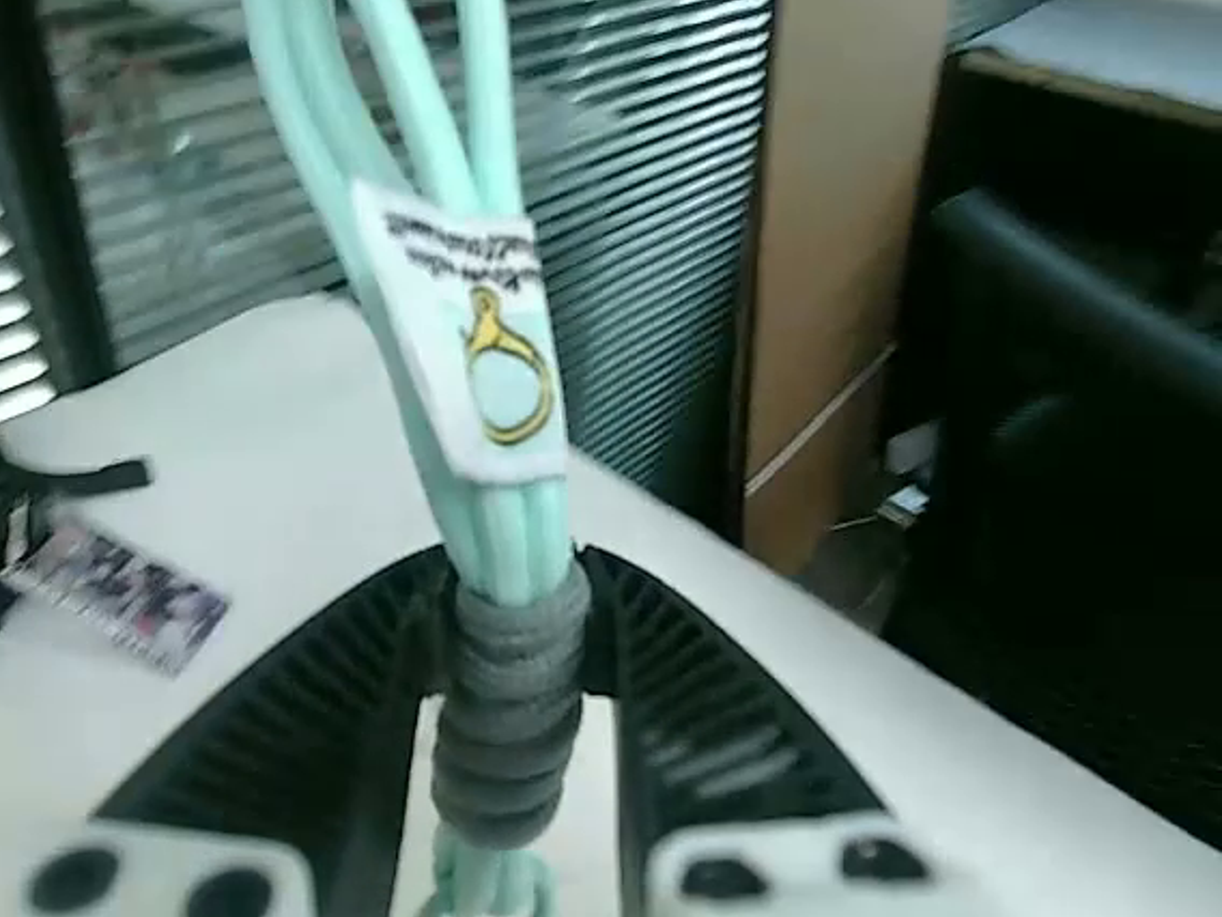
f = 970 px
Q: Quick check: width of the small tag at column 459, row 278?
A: Best guess: 1.8 centimeters.
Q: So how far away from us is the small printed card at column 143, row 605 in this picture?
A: It's about 48.9 centimeters away.
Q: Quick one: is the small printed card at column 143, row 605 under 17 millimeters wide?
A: no
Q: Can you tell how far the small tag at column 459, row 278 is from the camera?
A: Maybe 10.9 centimeters.
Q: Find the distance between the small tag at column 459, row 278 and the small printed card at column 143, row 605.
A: They're about 44.3 centimeters apart.
